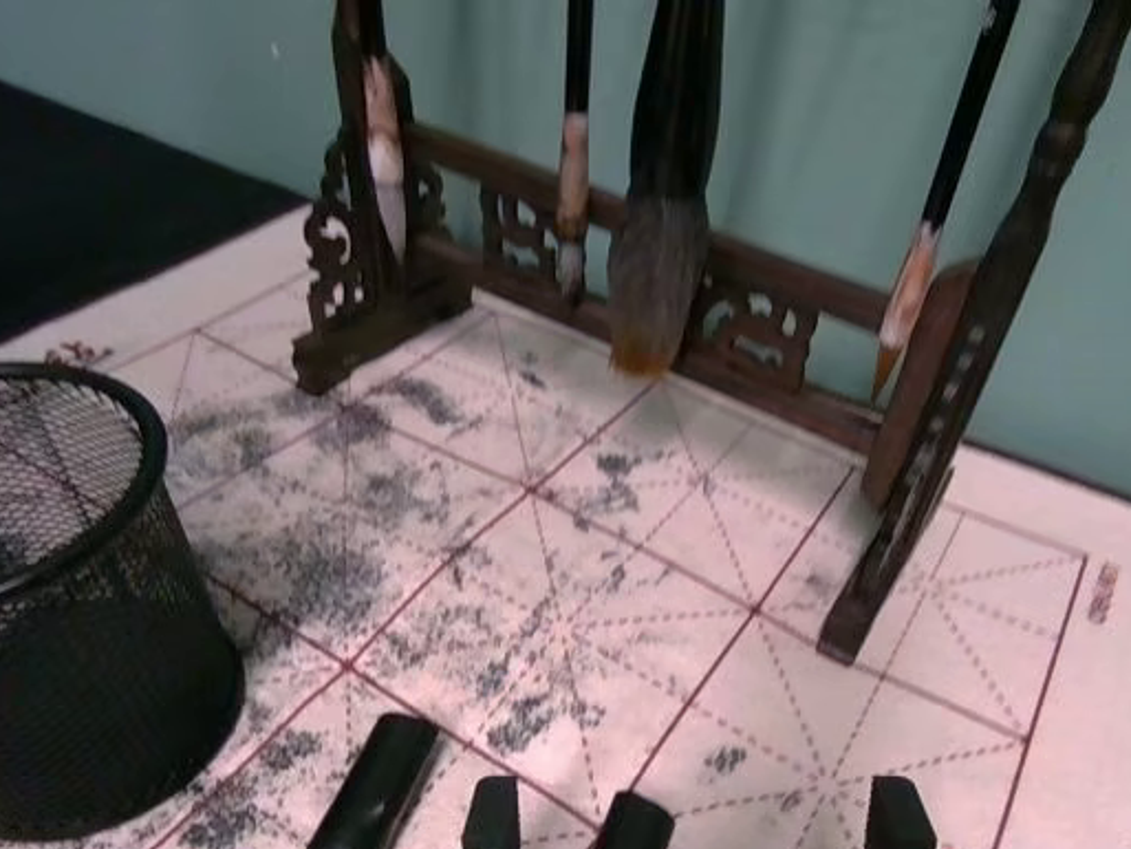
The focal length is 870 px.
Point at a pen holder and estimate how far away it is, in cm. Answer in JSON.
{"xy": [67, 592], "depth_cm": 18.8}
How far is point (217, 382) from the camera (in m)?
0.375
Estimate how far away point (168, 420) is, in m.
0.356
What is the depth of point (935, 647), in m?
0.304
